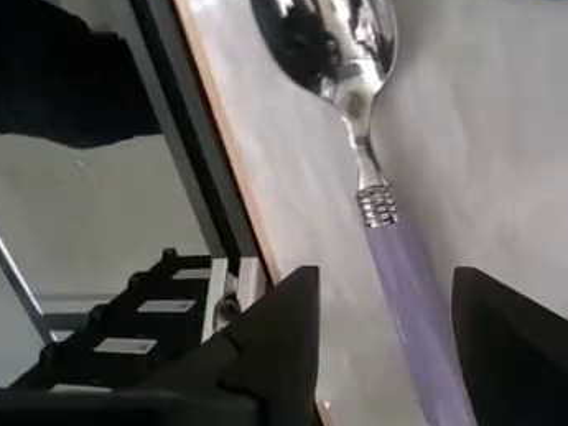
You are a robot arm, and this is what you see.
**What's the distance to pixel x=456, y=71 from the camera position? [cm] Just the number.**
9.6

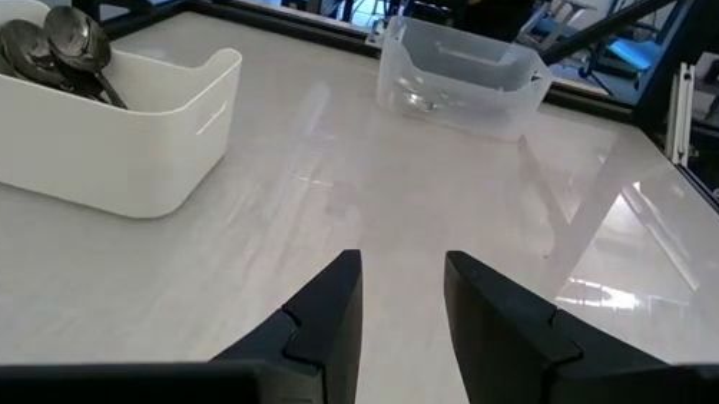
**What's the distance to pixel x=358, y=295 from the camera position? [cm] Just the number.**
8.7

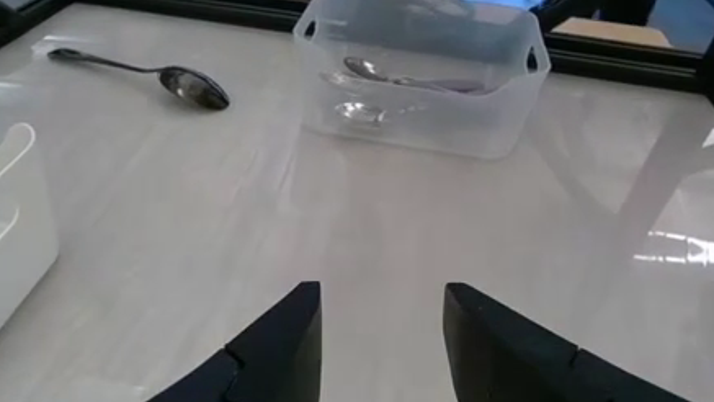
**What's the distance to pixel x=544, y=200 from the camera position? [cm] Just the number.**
43.1

